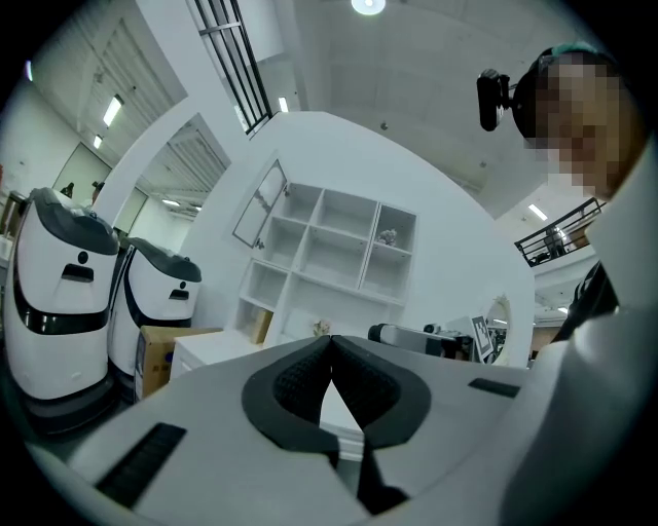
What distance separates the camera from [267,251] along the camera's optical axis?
111.1 centimetres

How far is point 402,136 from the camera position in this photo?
3.315 metres

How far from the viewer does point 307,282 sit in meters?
1.144

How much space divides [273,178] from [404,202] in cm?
112.5

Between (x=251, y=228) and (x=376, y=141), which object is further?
(x=376, y=141)

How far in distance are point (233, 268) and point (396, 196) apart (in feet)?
5.273

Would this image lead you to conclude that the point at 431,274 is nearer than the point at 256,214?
No

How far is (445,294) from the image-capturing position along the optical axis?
1054 mm

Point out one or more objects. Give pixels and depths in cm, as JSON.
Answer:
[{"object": "cabinet door", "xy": [269, 200], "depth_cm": 95.2}]

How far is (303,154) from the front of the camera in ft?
5.126

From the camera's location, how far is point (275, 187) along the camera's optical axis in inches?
37.53

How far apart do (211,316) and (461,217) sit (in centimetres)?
252.4

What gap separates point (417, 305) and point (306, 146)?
2.047 meters

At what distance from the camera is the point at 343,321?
1052 mm

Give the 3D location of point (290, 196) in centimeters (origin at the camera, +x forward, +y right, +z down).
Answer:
(118.1, -31.2, -53.1)

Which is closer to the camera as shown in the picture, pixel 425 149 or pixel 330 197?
pixel 330 197

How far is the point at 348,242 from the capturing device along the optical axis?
41.69 inches

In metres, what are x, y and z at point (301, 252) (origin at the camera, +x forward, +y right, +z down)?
(1.006, -0.179, -0.065)
